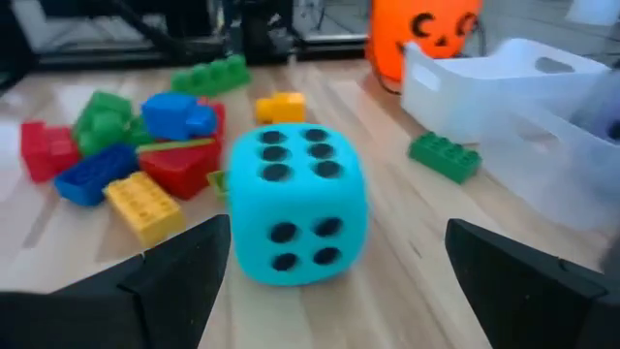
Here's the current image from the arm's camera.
If a tool sweeps the yellow brick at pixel (149, 209) rightward in the camera image, does the yellow brick at pixel (149, 209) get closer to the teal die at pixel (297, 207)?
yes

Suppose the yellow brick at pixel (149, 209) gets flicked horizontally so it crosses the whole picture before leaving. Does it go right or left?
right

